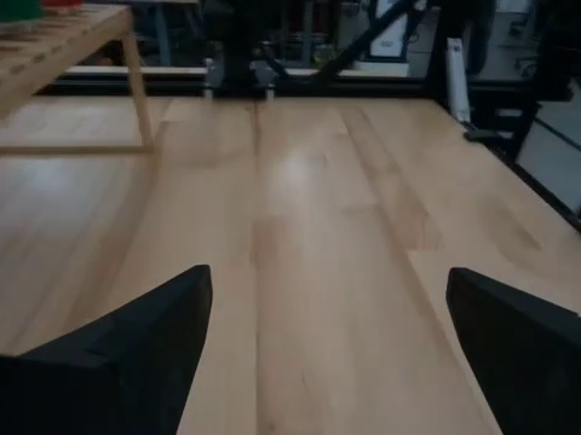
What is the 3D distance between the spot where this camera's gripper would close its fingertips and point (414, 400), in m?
0.178

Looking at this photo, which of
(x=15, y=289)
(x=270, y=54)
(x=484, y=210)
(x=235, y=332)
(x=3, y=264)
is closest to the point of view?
(x=235, y=332)

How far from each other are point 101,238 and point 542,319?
37.2 cm

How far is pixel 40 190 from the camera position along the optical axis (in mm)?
436

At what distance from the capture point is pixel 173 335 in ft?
0.260

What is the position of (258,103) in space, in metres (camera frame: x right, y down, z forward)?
(-0.055, -0.200, 0.689)

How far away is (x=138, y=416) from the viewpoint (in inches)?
2.63

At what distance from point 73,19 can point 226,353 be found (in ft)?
1.030

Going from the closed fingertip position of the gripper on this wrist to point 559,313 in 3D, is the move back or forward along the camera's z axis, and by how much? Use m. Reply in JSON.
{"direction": "back", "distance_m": 0.034}

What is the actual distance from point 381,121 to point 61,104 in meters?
0.528

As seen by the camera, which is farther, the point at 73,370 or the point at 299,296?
the point at 299,296

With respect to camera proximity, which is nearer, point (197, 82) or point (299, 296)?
point (299, 296)

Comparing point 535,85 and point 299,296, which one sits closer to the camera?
point 299,296

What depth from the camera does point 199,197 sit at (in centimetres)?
43.1

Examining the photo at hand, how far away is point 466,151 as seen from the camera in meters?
0.552

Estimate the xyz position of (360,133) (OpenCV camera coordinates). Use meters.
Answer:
(0.106, -0.128, 0.593)

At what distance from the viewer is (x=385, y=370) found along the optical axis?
0.261 metres

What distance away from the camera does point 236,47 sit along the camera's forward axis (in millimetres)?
670

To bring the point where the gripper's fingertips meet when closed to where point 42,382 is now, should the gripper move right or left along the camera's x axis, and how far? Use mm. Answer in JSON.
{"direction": "left", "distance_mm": 42}

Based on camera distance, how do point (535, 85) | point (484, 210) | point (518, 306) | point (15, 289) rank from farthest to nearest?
1. point (535, 85)
2. point (484, 210)
3. point (15, 289)
4. point (518, 306)

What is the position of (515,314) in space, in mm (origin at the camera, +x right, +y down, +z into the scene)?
(46, 20, 78)

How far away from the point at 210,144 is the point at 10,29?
275 millimetres

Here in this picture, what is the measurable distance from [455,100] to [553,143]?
2.750m

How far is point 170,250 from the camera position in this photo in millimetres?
358

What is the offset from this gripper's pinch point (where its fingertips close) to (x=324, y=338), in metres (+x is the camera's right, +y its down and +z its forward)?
(0.011, 0.068, 0.173)

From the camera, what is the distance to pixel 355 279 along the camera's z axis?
0.333 m

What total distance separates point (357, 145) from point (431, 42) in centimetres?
36.4
